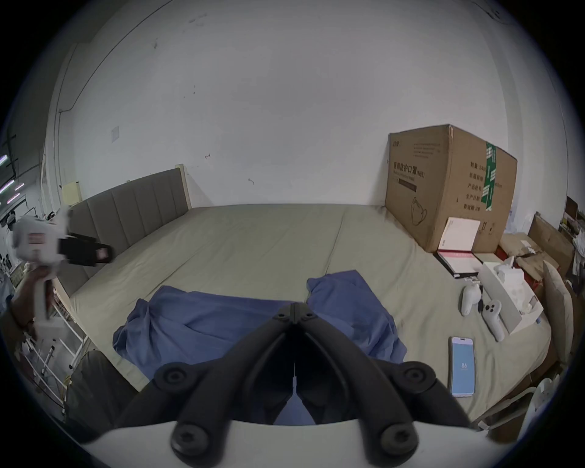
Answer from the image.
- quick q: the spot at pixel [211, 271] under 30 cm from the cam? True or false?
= False
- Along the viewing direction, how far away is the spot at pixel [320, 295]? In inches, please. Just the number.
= 15.8
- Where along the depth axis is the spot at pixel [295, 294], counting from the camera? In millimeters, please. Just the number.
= 427
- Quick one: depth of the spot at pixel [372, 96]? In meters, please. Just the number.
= 0.773
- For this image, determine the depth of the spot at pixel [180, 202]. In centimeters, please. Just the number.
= 115.6
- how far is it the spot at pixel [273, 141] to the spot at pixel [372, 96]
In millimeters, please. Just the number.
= 711
